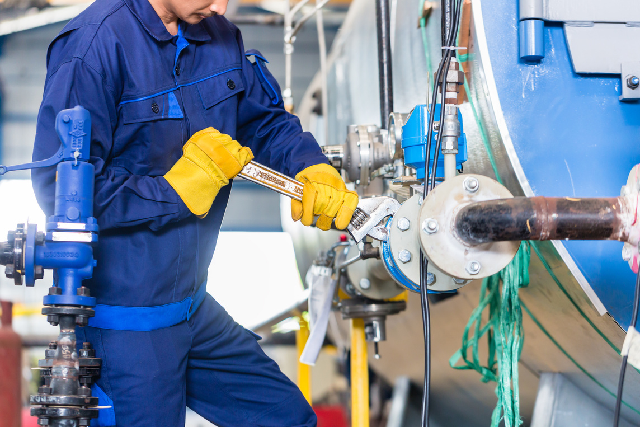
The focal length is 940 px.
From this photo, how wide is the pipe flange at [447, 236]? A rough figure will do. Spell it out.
seventeen centimetres

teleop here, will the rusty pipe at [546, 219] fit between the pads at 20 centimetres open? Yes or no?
yes

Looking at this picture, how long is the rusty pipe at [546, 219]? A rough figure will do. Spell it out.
twenty-eight centimetres

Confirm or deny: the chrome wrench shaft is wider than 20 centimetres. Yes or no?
no

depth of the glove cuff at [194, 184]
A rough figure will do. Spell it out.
one hundred sixty-eight centimetres

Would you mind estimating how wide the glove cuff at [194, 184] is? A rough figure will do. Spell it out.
ten centimetres

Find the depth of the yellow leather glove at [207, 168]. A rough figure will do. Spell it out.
one hundred sixty-eight centimetres

